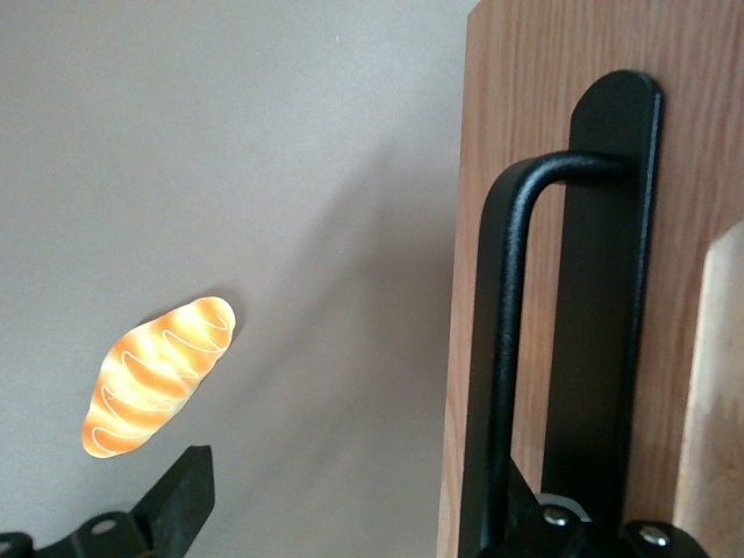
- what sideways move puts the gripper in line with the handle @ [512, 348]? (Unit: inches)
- Probably 1.7 in right.
